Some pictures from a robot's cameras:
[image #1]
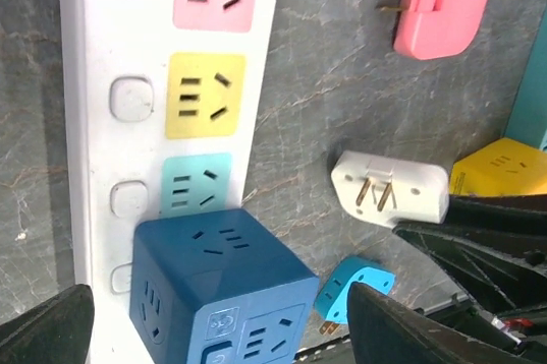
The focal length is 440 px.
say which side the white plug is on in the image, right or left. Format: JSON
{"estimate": "right"}
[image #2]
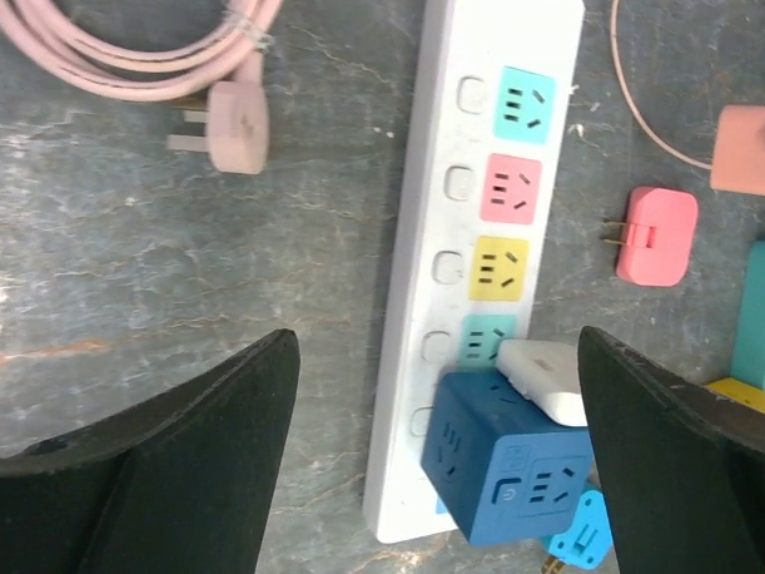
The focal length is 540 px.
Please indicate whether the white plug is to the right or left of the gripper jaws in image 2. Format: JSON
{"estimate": "right"}
